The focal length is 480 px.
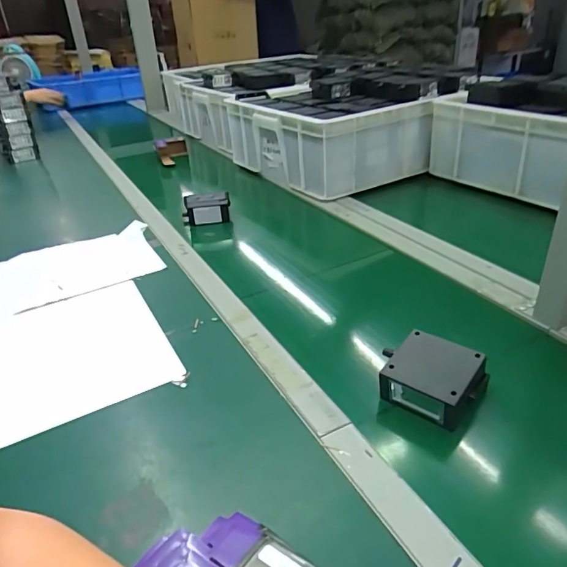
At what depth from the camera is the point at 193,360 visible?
0.600 m

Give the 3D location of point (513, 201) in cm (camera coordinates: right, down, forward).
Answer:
(49.5, -17.6, 103.0)

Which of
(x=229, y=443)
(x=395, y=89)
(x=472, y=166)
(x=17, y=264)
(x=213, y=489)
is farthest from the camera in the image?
(x=395, y=89)

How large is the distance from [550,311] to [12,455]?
2.134 ft

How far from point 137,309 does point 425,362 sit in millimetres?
488

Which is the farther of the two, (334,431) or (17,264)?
(17,264)

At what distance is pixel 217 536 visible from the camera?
1.277 feet

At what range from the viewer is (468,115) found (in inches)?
39.76

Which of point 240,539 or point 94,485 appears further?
point 94,485

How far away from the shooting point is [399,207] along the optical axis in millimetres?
1126

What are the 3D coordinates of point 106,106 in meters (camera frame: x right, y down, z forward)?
(-0.887, -0.887, 2.401)

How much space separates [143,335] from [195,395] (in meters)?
0.303

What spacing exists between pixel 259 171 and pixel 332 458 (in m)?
0.922

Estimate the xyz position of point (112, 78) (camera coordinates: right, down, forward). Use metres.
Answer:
(-0.821, -0.987, 2.304)

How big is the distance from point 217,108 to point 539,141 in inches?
34.89

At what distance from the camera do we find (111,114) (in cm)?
240.4

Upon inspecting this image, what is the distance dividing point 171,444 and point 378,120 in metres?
0.815

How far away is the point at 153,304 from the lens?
0.701m

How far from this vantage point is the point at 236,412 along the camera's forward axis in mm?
511

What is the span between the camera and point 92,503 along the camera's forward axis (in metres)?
0.438

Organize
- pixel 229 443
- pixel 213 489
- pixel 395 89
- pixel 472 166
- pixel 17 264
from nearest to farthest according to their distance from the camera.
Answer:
pixel 213 489 < pixel 229 443 < pixel 17 264 < pixel 472 166 < pixel 395 89

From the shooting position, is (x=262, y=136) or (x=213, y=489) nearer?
(x=213, y=489)

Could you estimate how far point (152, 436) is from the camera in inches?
19.51
